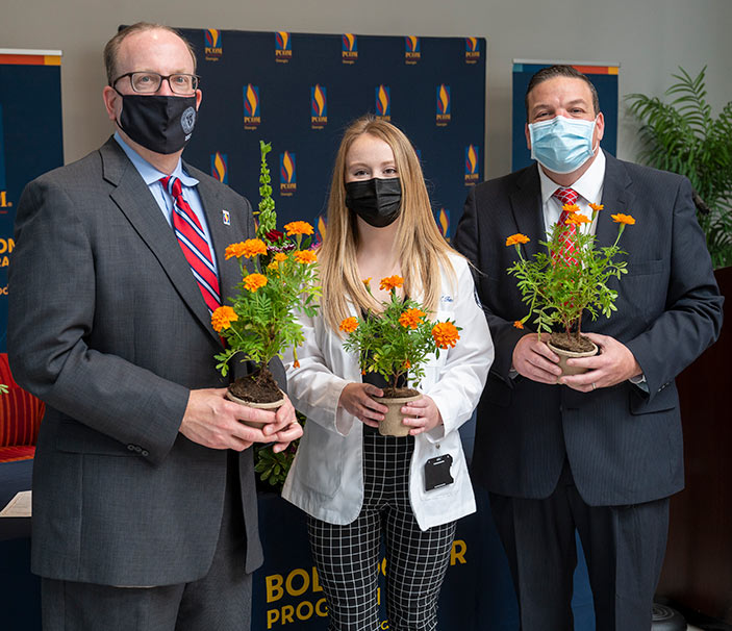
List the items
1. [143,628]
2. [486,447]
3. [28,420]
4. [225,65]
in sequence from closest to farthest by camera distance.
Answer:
[143,628] < [486,447] < [28,420] < [225,65]

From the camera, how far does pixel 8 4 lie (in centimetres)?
521

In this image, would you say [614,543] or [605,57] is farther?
[605,57]

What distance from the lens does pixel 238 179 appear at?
5410 mm

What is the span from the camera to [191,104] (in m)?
1.81

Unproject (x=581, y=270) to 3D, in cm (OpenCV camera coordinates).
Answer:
(56, -12, 201)

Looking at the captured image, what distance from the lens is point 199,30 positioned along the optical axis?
5254 mm

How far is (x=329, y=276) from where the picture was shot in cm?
221

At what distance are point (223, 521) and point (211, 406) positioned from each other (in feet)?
1.13

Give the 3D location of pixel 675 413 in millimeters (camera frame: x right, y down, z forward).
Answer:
(918, 292, 2318)

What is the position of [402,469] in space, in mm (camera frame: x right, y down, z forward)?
(99, 415, 2111)

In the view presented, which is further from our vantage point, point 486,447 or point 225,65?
point 225,65

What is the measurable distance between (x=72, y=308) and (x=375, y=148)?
38.3 inches

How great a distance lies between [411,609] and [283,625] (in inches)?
25.5

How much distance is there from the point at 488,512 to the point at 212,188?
1.59 m

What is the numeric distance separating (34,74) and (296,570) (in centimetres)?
400

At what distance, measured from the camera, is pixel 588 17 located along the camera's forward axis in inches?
255

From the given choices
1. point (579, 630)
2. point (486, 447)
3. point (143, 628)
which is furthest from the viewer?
point (579, 630)

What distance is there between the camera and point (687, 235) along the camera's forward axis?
2275mm

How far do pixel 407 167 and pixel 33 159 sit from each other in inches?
148

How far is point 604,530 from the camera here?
2.28m

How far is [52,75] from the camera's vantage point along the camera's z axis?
5.15 meters
